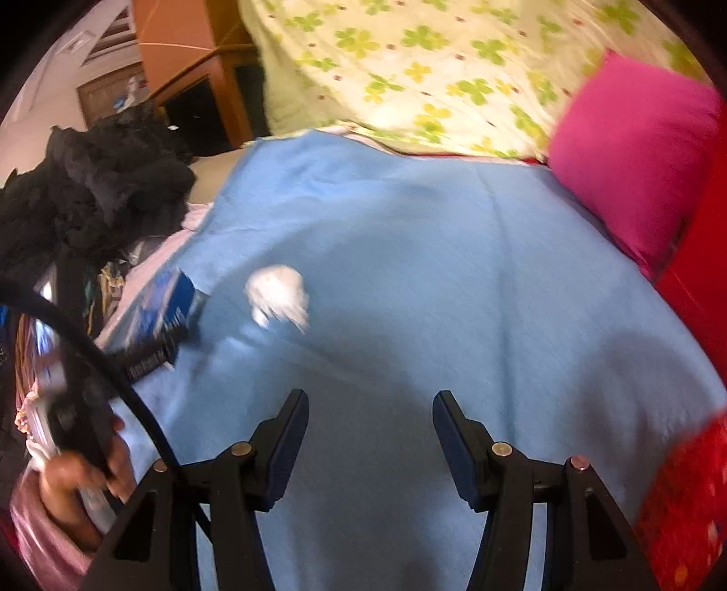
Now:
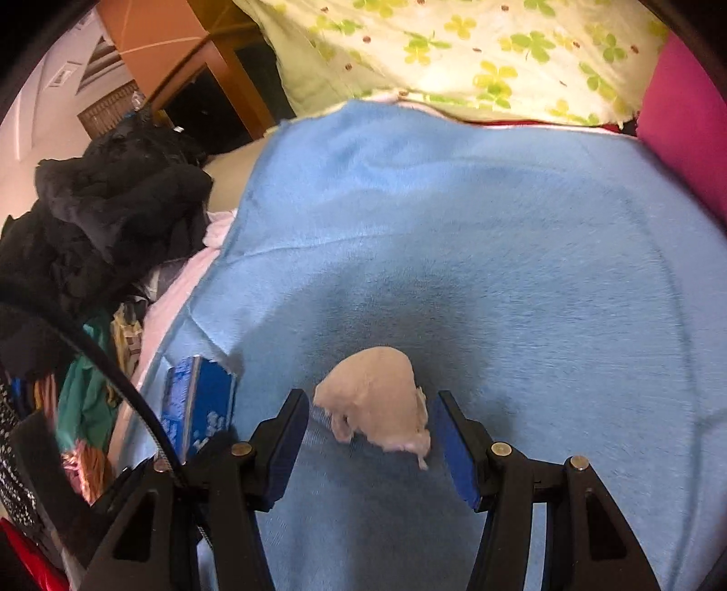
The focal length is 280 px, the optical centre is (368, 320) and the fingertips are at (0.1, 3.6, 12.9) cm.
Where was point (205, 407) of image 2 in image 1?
[174, 304]
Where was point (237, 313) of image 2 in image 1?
[206, 265]
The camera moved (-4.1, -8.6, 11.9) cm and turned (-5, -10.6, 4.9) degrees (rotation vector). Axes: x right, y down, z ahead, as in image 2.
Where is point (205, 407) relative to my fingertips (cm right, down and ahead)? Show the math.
Match in image 1: (174, 304)
Lens distortion: too large to triangulate
Estimated depth ≈ 15.9 cm
Right of the camera ≈ -11.0 cm
Down from the camera ≈ 5.8 cm
From the fingertips = (right, down, depth) − fingertips = (-11.0, 5.8, 15.9) − (0.1, 3.6, 12.9) = (-11.1, 2.2, 3.0) cm
Between the fingers? no
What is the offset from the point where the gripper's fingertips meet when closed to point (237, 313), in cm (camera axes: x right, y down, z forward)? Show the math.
Match in image 1: (206, 265)
Lens distortion: too large to triangulate
Estimated depth ≈ 26.2 cm
Right of the camera ≈ -13.2 cm
Down from the camera ≈ -0.7 cm
From the fingertips = (right, down, depth) − fingertips = (-13.2, -0.7, 26.2) − (0.1, 3.6, 12.9) = (-13.3, -4.3, 13.3) cm
Between the fingers? no
